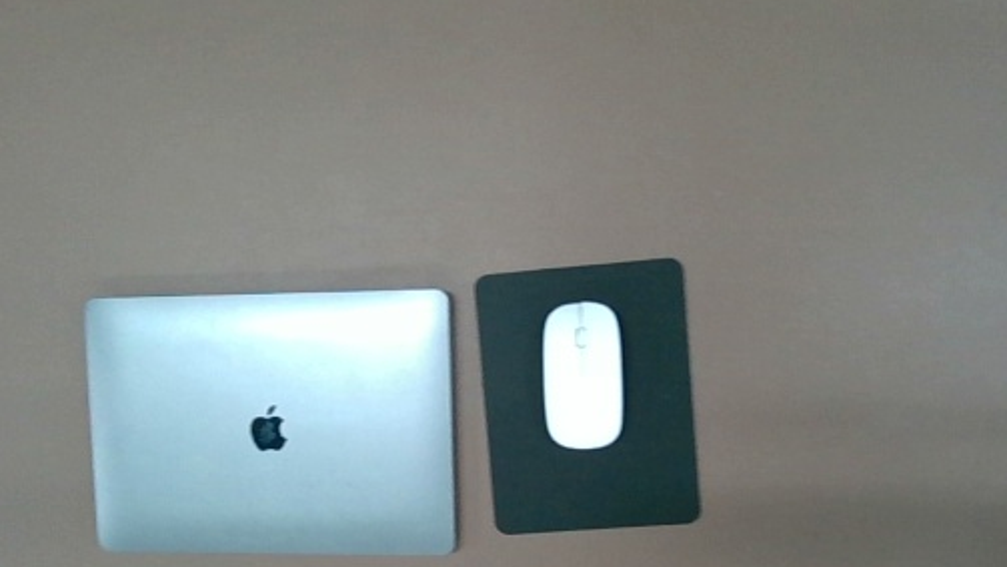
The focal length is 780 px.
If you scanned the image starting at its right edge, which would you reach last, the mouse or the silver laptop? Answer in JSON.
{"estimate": "the silver laptop"}
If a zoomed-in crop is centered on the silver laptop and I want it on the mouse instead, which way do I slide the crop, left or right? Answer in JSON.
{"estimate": "right"}
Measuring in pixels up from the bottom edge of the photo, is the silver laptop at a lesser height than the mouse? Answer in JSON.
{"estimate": "yes"}
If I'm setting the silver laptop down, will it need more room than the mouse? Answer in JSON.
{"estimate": "yes"}
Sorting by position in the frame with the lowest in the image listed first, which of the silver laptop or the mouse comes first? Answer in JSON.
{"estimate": "the silver laptop"}
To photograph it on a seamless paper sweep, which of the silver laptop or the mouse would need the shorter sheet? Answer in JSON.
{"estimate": "the mouse"}
